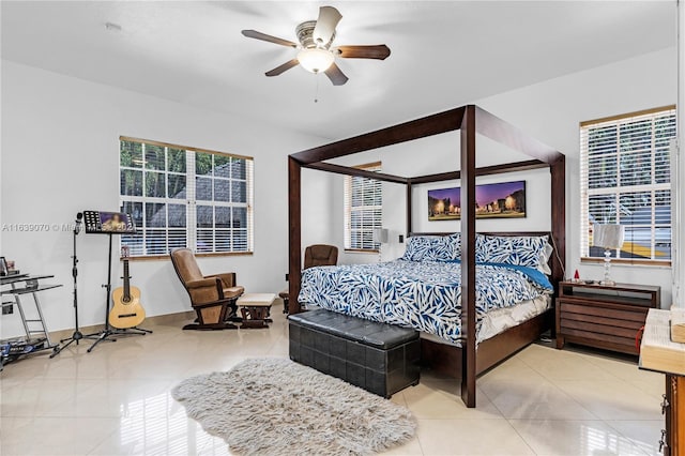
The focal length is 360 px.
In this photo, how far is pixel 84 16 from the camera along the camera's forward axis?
295cm

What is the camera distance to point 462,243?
2.58 meters

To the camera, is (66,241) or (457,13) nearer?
(457,13)

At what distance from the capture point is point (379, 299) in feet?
10.0

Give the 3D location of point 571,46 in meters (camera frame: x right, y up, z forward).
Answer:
(2.19, 1.74, 3.45)

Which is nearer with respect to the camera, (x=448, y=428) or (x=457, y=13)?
(x=448, y=428)

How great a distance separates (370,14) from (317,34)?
0.53 m

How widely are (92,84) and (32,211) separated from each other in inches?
63.8

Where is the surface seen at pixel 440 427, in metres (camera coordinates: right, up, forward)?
(0.60, -1.23, 2.22)

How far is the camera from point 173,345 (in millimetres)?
3895

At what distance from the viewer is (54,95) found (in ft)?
13.2

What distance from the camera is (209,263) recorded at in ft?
17.2

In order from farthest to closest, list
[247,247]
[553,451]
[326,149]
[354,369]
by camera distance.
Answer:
[247,247] > [326,149] > [354,369] > [553,451]

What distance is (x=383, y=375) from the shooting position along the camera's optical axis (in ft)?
8.30

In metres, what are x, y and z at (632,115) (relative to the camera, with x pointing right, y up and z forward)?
(2.97, 1.16, 3.70)

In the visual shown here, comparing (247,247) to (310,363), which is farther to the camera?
(247,247)

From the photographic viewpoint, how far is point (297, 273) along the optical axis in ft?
12.9

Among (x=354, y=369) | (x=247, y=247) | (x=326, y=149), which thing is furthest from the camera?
(x=247, y=247)

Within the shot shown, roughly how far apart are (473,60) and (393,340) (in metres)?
2.95

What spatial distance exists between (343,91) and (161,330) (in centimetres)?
376

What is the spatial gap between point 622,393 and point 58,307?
5.43 m

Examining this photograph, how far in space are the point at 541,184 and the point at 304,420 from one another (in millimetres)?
3808

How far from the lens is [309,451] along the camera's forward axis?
1.94 m
